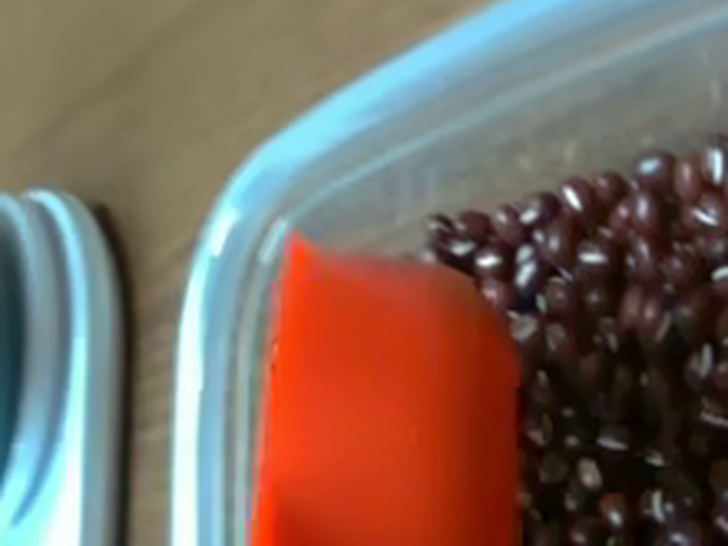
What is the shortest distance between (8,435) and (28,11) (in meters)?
0.285

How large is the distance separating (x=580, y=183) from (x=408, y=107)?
1.35 inches

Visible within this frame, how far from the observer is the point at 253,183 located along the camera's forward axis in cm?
19.2

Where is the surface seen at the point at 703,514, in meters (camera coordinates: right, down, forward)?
(0.049, 0.035, 0.161)

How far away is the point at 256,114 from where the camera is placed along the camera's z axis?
348 mm

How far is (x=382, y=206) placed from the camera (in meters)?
0.193

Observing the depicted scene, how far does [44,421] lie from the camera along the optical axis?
382 millimetres

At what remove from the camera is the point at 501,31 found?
14.5 cm

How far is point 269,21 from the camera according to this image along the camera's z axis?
348mm

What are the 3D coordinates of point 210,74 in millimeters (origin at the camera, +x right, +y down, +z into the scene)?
(-56, -71, 380)

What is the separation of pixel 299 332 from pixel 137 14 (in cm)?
34.6

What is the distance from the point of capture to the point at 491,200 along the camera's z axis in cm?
19.2

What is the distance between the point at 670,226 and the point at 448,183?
0.037 metres

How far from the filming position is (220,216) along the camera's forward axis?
198 millimetres

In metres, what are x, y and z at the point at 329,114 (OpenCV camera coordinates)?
(-0.006, -0.026, 0.177)

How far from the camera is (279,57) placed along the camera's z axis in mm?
341

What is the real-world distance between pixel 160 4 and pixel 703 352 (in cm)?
31.7

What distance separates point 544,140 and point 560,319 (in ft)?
0.106
